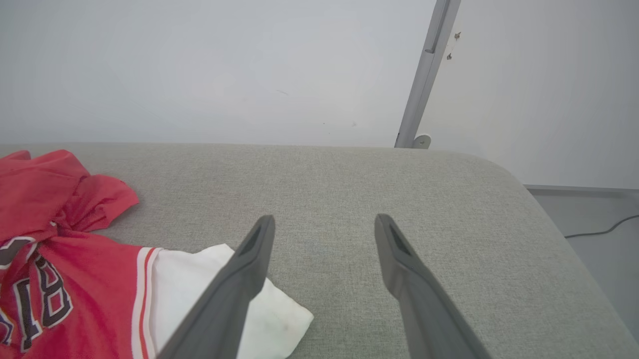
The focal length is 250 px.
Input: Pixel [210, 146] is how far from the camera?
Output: 38.0 centimetres.
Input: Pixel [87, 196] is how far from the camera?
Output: 24.1 centimetres.
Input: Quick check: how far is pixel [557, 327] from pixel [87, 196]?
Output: 46.4 centimetres.
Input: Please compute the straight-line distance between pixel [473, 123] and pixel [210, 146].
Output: 57.1 centimetres.
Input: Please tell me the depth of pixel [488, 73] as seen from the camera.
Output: 48.8 centimetres.
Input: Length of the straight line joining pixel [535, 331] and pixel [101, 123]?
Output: 73.8 centimetres.
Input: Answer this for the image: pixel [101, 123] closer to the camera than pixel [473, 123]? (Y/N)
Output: Y.
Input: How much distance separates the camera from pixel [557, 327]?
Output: 20.6 centimetres.
